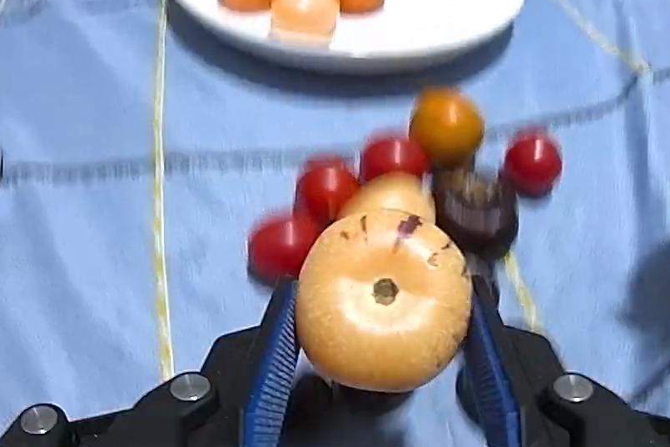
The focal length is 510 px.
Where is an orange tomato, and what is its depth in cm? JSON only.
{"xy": [446, 123], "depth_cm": 24.4}
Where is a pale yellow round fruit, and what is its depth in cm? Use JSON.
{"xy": [385, 299], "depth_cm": 10.4}
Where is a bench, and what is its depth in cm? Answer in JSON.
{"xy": [54, 284], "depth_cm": 19.5}
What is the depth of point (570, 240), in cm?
24.4
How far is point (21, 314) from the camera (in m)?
0.182
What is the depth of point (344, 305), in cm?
10.2
